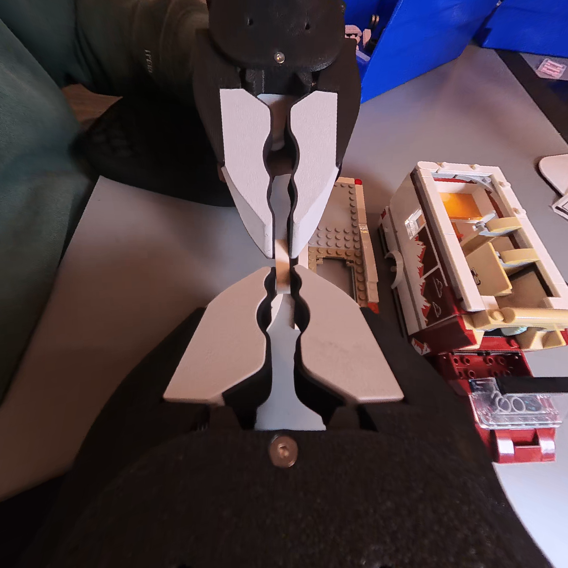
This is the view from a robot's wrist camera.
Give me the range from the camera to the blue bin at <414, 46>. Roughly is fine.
About 0.29m.
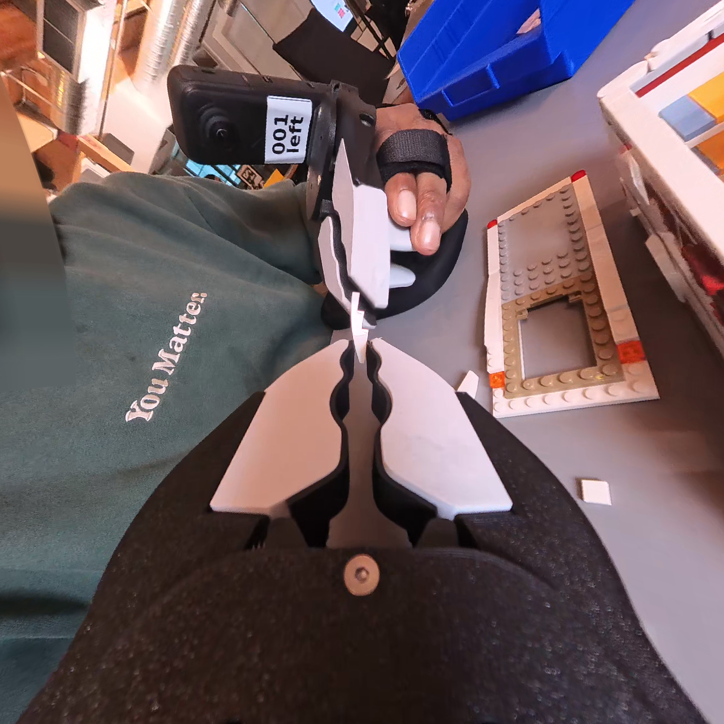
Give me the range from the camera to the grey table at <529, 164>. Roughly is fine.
About 0.25m.
